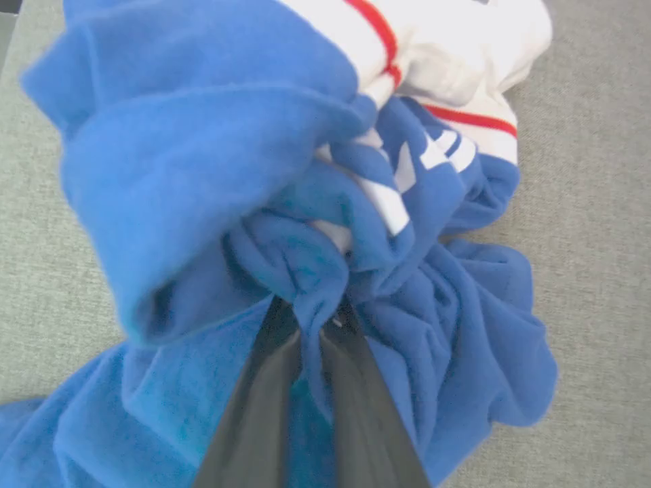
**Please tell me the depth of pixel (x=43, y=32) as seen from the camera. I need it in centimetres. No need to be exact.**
15 centimetres

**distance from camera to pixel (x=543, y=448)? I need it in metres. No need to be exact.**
0.15 metres

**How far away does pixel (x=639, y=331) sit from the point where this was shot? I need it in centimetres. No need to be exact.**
16 centimetres

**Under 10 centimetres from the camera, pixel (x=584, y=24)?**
no

